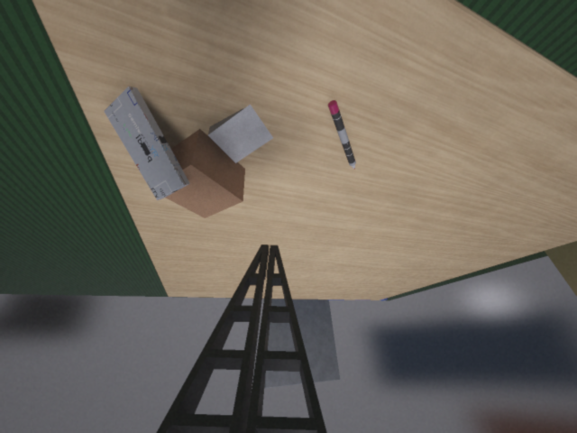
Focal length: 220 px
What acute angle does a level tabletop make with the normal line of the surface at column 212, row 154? Approximately 0 deg
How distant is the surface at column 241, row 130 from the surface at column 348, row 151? Approximately 0.145 m
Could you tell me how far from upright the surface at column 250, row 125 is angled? Approximately 75 deg
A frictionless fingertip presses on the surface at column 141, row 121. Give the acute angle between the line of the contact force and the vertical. Approximately 43 deg
